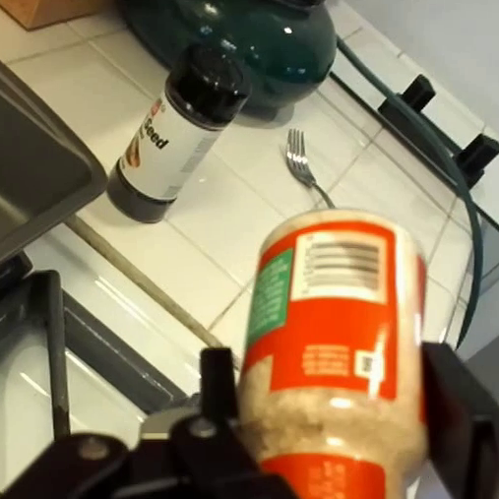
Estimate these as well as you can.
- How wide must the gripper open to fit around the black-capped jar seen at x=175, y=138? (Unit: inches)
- About 1.6 in
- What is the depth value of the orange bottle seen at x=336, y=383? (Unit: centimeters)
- About 13.9 cm
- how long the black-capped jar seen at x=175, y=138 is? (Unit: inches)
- About 4.6 in
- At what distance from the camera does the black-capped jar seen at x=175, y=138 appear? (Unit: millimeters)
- About 420 mm
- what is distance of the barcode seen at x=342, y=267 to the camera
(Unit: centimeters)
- About 15.7 cm
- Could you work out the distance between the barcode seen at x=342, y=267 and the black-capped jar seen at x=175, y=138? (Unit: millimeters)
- About 281 mm
